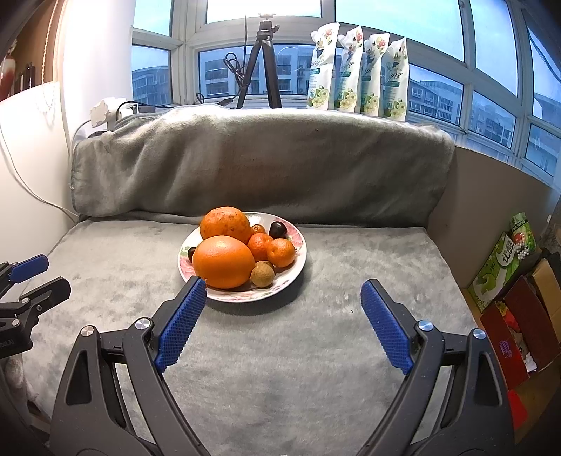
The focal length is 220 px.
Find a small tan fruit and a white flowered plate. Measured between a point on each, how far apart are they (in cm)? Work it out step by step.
Small tan fruit: at (262, 275), depth ≈ 24.3 cm
White flowered plate: at (294, 270), depth ≈ 26.4 cm
Offset in the image plane ≈ 3.8 cm
Depth offset = 26.4 - 24.3 = 2.1 cm
Distance = sqrt(offset in the image plane^2 + depth offset^2) = sqrt(3.8^2 + 2.1^2) = 4.3 cm
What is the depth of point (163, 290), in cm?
25.9
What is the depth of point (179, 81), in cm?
83.8
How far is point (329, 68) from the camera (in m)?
0.38
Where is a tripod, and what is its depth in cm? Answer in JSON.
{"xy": [270, 65], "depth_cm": 33.1}
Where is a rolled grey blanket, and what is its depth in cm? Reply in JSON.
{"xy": [263, 161], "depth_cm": 33.2}
